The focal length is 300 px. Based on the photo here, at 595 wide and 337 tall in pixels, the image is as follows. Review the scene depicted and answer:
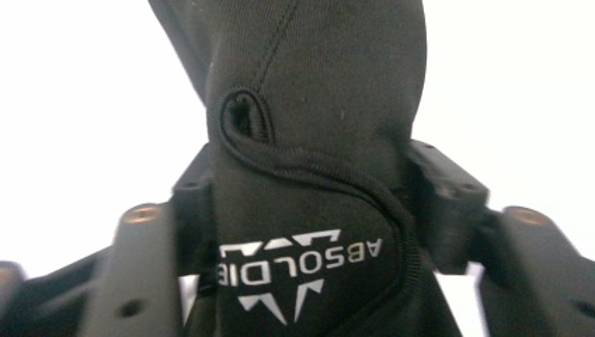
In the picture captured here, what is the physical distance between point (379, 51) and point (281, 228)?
0.050 meters

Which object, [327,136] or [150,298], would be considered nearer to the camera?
[150,298]

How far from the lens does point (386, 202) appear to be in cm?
7.7

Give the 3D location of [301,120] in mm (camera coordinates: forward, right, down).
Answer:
(73, 1, -12)

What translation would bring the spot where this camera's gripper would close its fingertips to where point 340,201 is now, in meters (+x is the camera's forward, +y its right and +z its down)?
(-0.039, 0.000, 0.001)

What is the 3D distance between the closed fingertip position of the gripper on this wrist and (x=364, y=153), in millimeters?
36

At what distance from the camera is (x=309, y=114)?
2.89 inches

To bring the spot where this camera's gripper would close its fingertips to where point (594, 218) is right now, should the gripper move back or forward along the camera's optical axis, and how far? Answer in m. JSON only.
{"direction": "forward", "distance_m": 0.033}

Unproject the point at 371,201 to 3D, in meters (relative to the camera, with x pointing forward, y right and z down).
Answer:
(0.076, 0.019, 0.008)

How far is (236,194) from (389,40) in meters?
0.055

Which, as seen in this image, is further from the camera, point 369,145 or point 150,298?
point 369,145

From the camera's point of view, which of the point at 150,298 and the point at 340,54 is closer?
the point at 150,298

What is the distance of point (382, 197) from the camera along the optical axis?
76 mm

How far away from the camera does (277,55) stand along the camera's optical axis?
7.1 centimetres

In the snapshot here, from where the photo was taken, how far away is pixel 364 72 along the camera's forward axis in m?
0.075

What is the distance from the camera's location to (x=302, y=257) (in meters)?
0.070

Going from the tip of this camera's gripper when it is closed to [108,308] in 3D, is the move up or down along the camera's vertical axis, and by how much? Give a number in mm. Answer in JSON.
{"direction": "down", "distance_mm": 17}

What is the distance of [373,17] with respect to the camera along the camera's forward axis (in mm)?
75

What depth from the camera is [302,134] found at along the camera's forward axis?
0.241 feet

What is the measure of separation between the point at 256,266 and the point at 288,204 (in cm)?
1.6

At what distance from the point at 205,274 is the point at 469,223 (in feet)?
0.231

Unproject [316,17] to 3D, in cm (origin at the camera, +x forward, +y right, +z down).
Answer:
(7.1, 0.5, -3.5)

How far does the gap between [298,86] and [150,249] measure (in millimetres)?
48

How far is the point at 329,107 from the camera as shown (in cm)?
7.4
